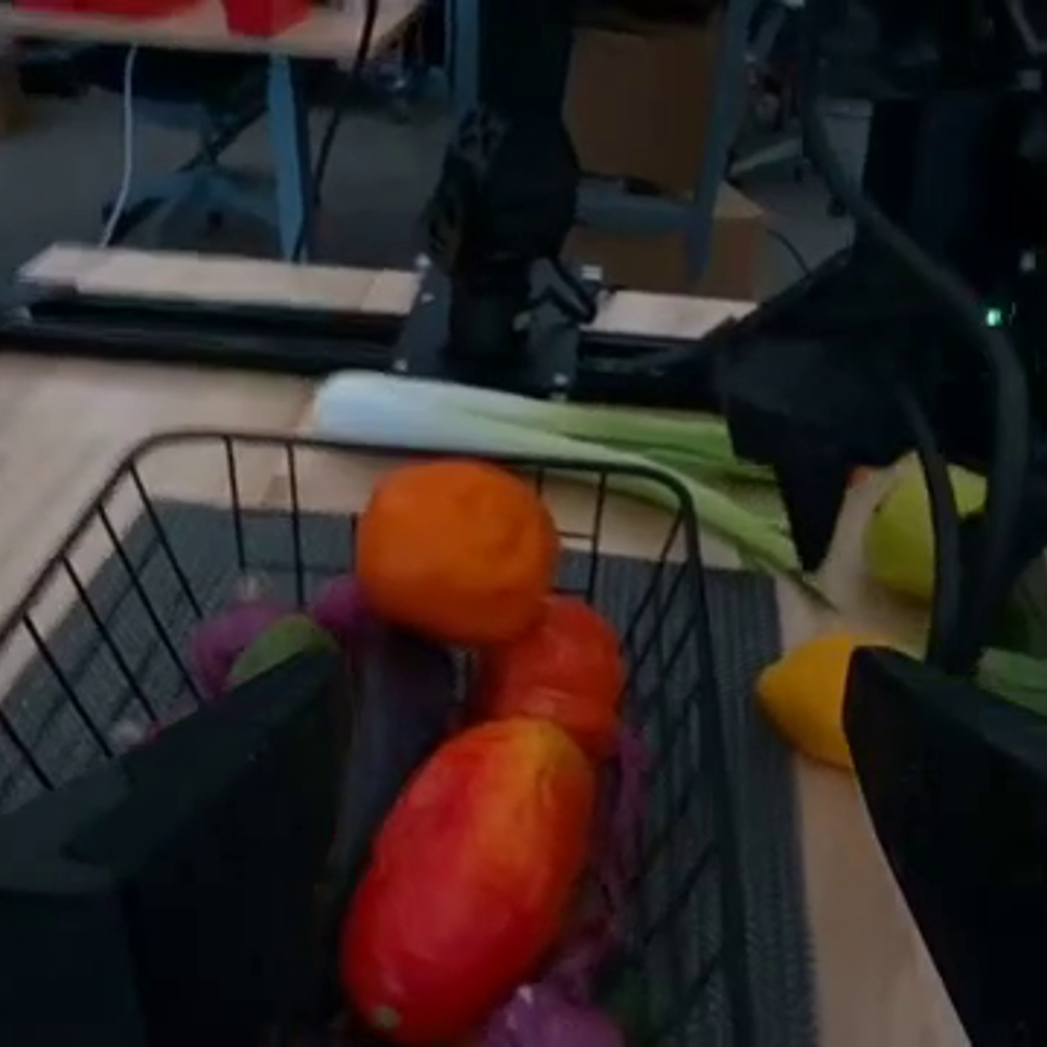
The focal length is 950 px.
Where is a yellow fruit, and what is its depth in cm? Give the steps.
Location: (804, 682)
Edge pixels: (796, 747), (835, 631)
Size in pixels = √((835 − 796)² + (747 − 631)²) = 122 px
Real size ≈ 5.4 cm
Depth = focal length × real size / size in pixels = 950 × 5.4 / 122 = 42.0 cm
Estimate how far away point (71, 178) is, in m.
3.303
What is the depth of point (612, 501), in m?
0.559
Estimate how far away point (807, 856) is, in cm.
38.2
